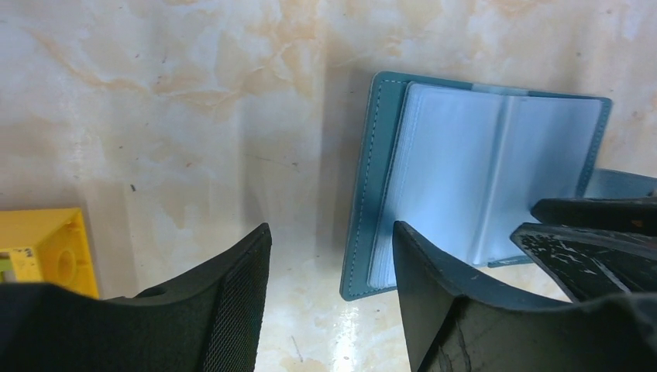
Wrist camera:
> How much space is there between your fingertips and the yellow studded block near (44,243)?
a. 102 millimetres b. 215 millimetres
a
